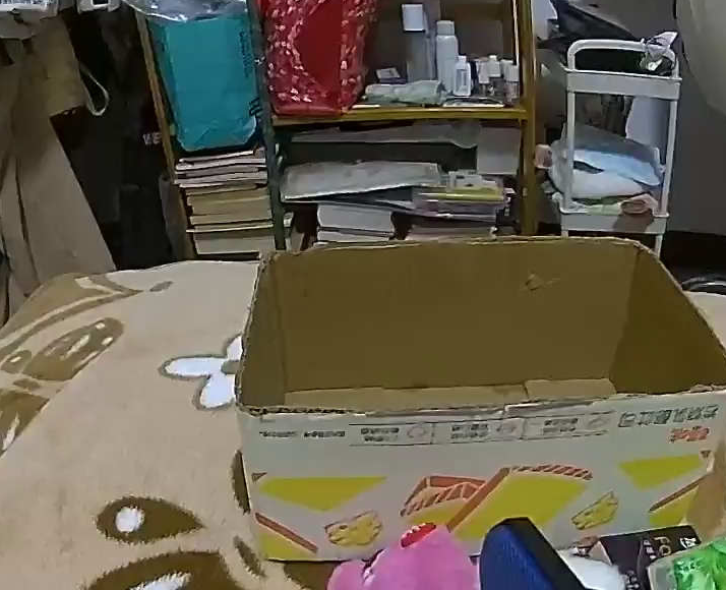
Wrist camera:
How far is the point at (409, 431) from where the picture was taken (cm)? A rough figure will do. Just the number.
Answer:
26
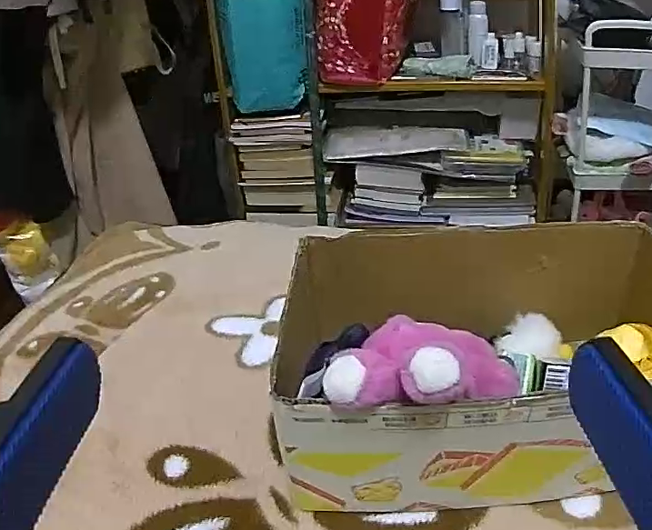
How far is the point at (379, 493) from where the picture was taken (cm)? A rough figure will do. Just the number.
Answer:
30
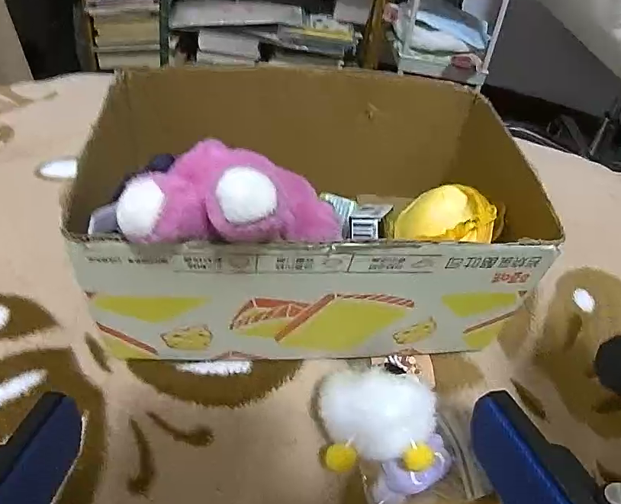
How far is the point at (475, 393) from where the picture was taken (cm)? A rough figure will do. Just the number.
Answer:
28
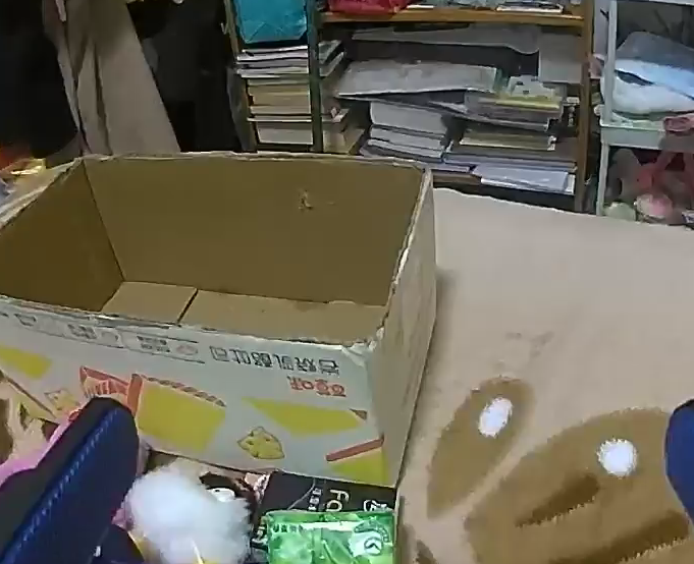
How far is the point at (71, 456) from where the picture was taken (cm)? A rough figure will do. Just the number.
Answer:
9
